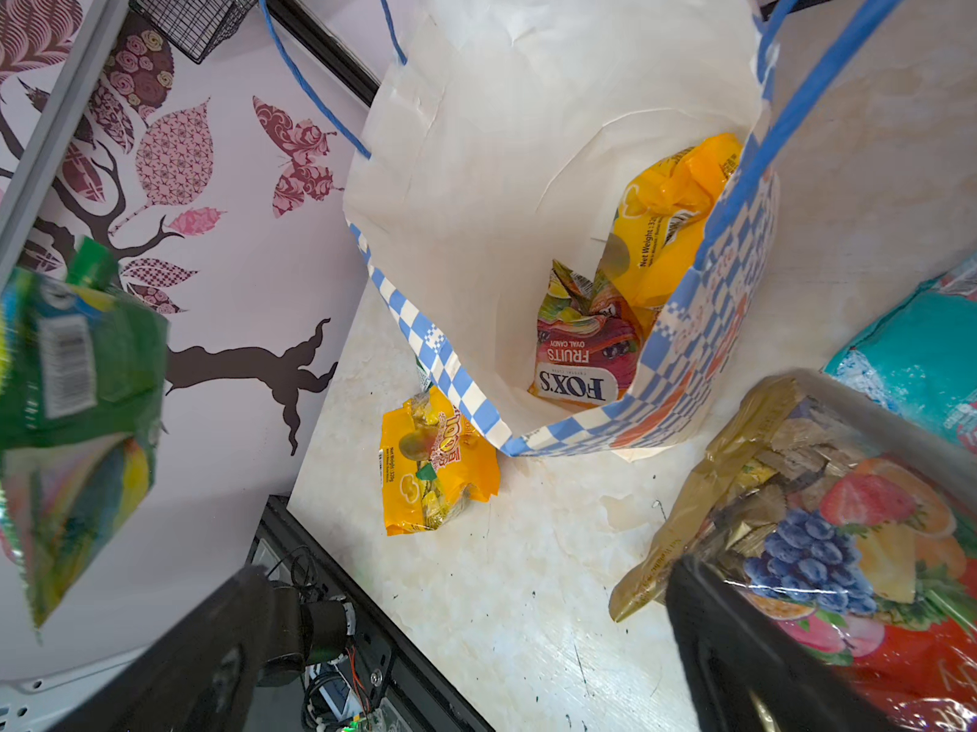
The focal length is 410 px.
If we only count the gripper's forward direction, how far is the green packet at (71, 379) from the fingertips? about 7.9 cm
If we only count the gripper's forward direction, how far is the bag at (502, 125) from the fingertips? about 36.6 cm
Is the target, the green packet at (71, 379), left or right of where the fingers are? left
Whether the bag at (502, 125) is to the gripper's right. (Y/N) Y
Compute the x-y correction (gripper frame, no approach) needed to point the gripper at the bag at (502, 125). right by 2.6 cm, then up by 9.3 cm
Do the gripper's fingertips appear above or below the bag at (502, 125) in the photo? below
